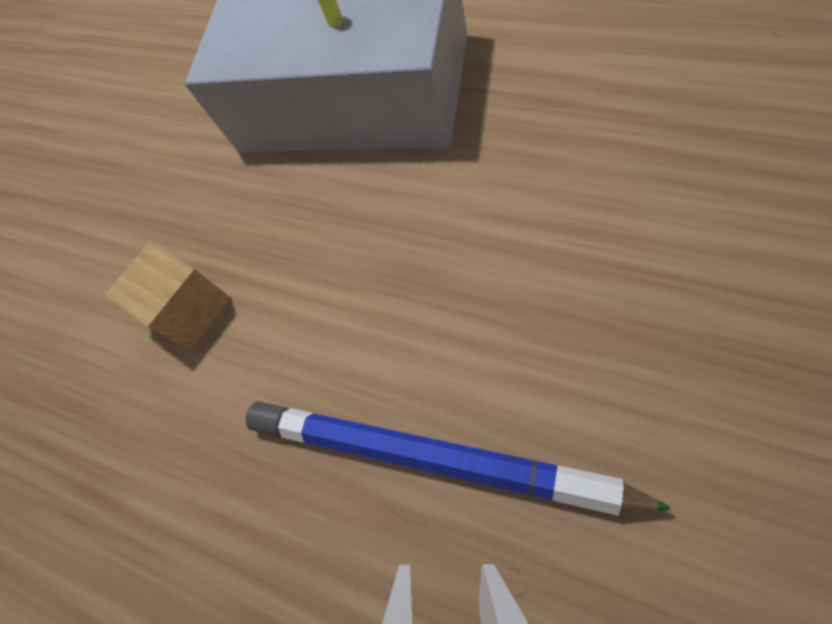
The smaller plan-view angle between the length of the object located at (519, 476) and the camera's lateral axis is 14 degrees.
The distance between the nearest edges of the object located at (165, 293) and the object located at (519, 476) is 1.5 inches.
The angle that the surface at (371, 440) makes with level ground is 1 degree.
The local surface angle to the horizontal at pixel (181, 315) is 90 degrees.
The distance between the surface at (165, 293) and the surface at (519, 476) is 5.0 inches.
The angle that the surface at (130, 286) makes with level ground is 0 degrees.
